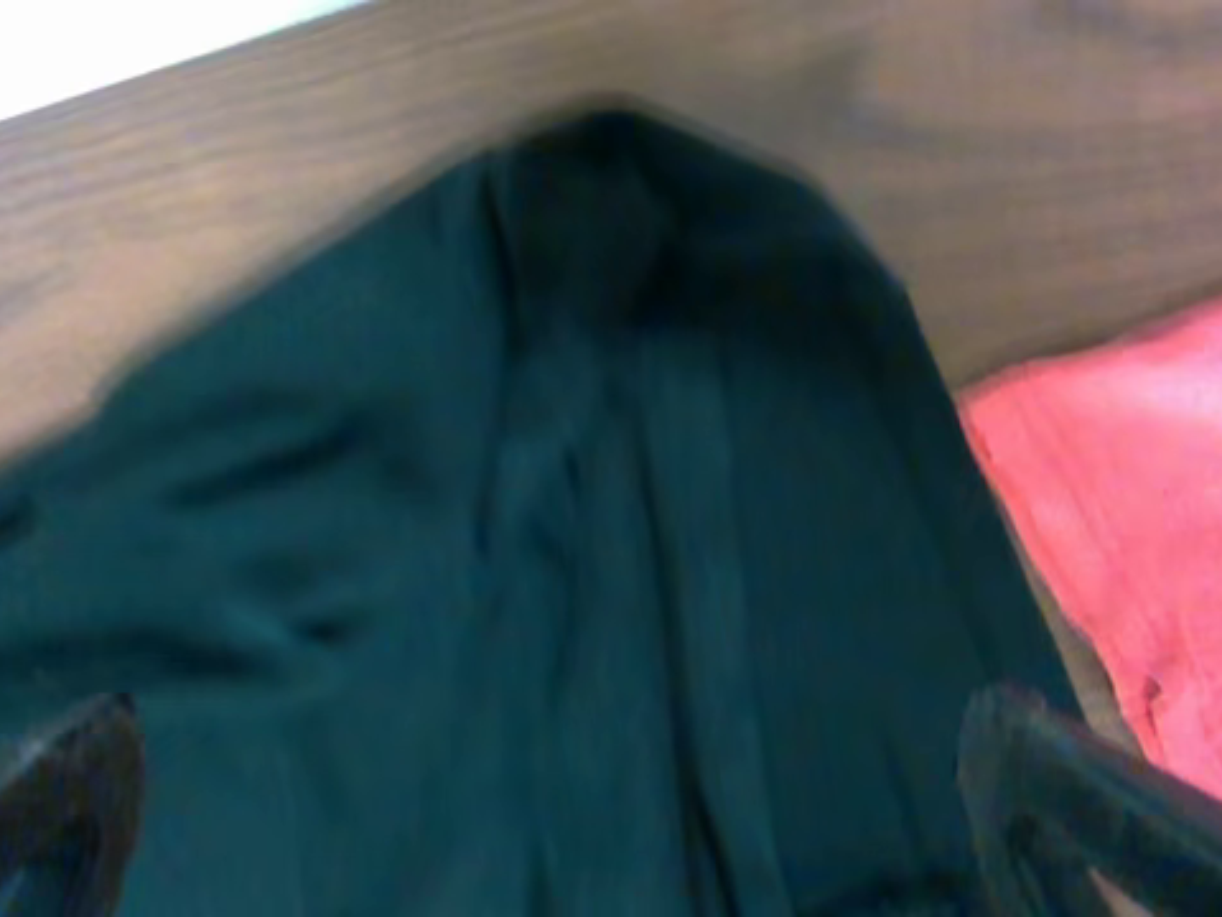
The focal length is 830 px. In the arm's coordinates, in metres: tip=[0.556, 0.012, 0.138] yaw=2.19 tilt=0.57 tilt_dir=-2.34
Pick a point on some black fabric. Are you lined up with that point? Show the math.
Black fabric: at (515, 546)
Spot straight below the gripper: (604, 641)
Offset right in the picture ≈ -0.026 m
Offset up in the picture ≈ 0.027 m
Picture right, in the arm's axes = (cos(yaw), sin(yaw)) = (cos(2.19), sin(2.19)) = (-0.580, 0.814)
Picture up, in the arm's axes = (-sin(yaw), cos(yaw)) = (-0.814, -0.580)
Move = offset right × picture right + offset up × picture up = -0.026 × (-0.580, 0.814) + 0.027 × (-0.814, -0.580) = (-0.007, -0.037) m
Target = tip + move = (0.556, 0.012) + (-0.007, -0.037) = (0.549, -0.025) m
Length of the move = √((-0.007)² + (-0.037)²) = 0.038 m
Lined up (within 0.02 m)? 0.038 ≥ 0.02, so no
